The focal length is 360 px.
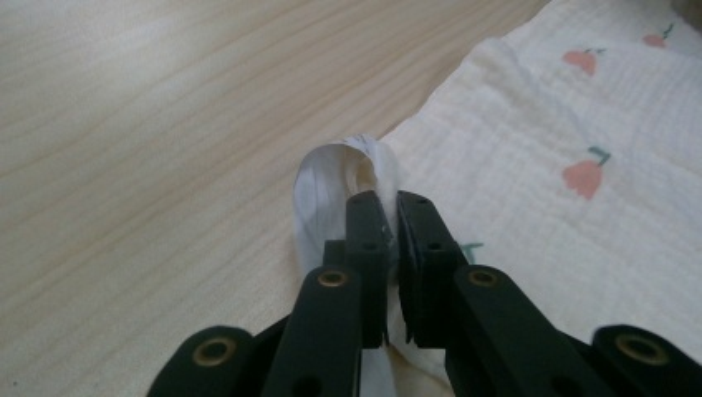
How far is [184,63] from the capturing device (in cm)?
14.3

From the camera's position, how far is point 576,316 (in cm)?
12.0

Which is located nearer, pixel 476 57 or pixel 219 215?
pixel 219 215

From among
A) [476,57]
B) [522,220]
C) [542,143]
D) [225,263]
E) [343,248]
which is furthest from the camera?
[476,57]

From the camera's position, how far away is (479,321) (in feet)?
0.195

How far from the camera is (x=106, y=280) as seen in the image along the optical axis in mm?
100

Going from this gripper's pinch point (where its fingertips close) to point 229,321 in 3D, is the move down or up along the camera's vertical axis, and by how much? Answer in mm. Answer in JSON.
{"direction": "down", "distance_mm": 27}

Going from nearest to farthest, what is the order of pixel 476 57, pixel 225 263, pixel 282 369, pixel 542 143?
1. pixel 282 369
2. pixel 225 263
3. pixel 542 143
4. pixel 476 57

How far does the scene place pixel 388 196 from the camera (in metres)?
0.104

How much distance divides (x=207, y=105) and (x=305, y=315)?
10.3 cm

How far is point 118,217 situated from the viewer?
109mm

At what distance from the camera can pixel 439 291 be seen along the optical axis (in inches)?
3.00

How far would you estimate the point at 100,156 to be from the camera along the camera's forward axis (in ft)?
0.386

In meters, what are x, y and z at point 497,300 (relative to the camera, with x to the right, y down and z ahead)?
(0.026, 0.018, 0.065)

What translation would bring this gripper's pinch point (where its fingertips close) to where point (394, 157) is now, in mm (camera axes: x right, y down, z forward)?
(6, -22, 18)

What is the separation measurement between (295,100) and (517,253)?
0.335 ft

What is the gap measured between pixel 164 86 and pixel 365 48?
88 millimetres

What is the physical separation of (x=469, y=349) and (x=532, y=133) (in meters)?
0.123

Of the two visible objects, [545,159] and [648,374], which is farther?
[545,159]

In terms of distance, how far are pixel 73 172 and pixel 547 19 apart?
24.3 cm

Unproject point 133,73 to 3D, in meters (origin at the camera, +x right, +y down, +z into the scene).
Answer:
(-0.083, -0.048, 0.137)

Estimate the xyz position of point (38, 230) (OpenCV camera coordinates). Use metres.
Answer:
(-0.090, 0.009, 0.103)

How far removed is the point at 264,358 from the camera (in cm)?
6.2

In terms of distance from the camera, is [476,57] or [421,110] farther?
[476,57]

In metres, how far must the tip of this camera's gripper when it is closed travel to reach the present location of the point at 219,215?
0.052

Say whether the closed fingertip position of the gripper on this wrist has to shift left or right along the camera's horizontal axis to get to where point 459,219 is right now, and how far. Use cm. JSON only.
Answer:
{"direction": "right", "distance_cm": 2.9}
